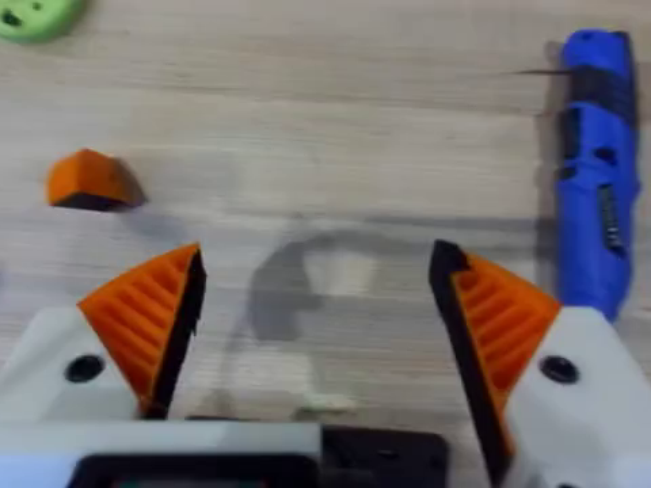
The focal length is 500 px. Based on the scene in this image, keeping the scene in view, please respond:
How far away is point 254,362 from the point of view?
0.374 meters

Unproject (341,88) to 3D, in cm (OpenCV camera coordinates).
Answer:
(1.2, -11.7, 37.3)

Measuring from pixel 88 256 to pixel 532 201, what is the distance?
33.7 centimetres

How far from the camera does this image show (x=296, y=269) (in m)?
0.374

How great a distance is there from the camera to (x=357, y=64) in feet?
1.224

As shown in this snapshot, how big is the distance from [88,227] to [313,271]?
17.4 cm

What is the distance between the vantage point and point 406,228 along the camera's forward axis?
375 mm

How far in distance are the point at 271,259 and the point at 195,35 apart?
0.180 meters

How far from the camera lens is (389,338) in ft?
1.233

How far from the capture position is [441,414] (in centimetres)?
37.7

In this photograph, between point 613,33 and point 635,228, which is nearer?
point 613,33

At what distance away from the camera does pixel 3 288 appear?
1.215 feet

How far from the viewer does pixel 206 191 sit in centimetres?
37.3

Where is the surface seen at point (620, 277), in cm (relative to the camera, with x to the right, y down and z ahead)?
(19.5, 2.2, 33.5)

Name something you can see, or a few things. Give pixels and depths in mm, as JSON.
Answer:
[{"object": "screwdriver", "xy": [596, 168], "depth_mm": 337}]

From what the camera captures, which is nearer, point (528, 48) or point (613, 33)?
point (613, 33)

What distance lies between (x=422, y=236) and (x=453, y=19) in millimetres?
165
